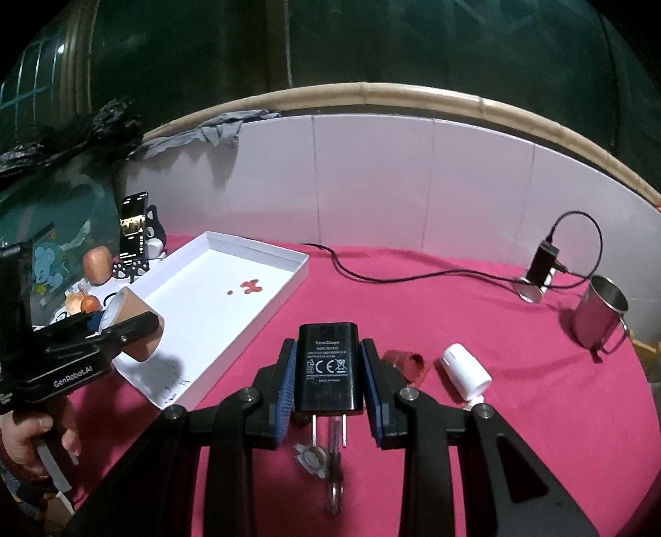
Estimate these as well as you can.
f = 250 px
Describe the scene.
A gripper holds a black plug-in charger above a table covered in bright pink cloth. A shallow white tray, a white cylindrical container and a metal mug sit on the table, and a black cable runs along the back. At the left, a hand holds a second black gripper that is grasping a tan cup-like object.
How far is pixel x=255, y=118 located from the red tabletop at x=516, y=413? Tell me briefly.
About 23.3 inches, straight-line.
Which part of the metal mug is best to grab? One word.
Handle
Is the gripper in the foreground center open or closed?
Closed around an object
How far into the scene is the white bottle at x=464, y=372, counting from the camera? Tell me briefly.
Maybe 8.6 inches.
